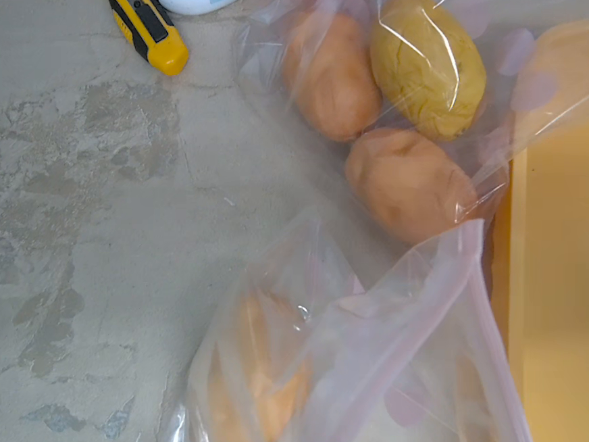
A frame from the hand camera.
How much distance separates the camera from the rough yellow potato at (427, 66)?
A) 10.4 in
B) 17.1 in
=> A
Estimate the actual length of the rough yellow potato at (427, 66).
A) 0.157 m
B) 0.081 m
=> B
